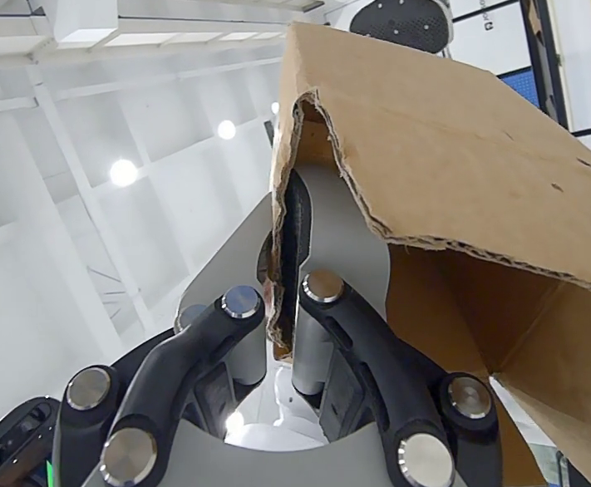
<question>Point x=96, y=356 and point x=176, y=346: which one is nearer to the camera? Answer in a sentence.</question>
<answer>The nearer to the camera, of point x=96, y=356 and point x=176, y=346, is point x=176, y=346.</answer>
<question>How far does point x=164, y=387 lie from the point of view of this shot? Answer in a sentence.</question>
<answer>The distance from the camera to point x=164, y=387 is 0.07 metres.</answer>
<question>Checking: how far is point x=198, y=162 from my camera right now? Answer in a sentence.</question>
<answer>Along the camera's viewing axis, point x=198, y=162 is 4.20 metres out.</answer>
